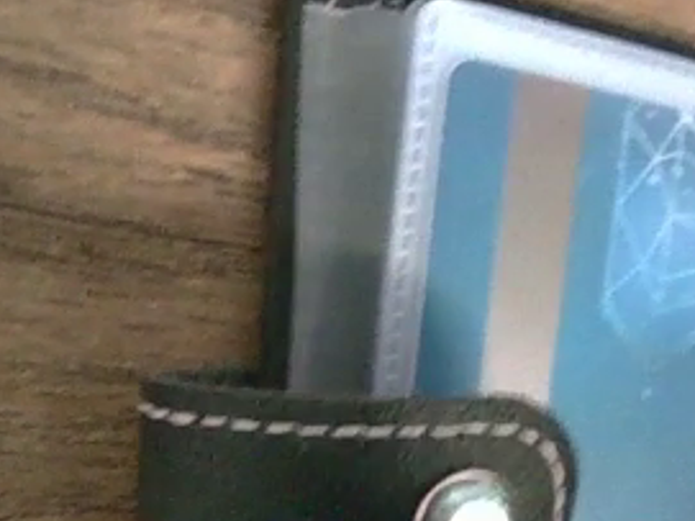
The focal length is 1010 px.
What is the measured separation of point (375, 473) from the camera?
83mm

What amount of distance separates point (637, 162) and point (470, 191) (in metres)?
0.021

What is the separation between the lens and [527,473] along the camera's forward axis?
0.085 metres

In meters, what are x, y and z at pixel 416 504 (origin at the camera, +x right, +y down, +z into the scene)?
(0.006, 0.021, 0.083)

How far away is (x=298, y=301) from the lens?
0.099 m

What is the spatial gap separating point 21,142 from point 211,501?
0.124ft

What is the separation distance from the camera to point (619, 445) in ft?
0.360

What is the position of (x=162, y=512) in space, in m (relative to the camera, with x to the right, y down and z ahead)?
(-0.015, 0.021, 0.084)

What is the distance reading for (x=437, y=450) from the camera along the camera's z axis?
83 mm

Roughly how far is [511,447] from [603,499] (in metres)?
0.031

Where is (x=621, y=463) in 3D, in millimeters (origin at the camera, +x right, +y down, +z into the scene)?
(31, 23, 110)

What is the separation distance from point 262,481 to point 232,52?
44mm

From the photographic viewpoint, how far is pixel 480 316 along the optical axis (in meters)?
0.103

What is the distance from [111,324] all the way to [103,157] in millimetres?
16

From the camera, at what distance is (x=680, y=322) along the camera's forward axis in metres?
0.112

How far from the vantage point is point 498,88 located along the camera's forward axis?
103 mm

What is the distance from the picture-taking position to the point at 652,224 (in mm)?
110

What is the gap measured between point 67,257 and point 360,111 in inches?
1.21
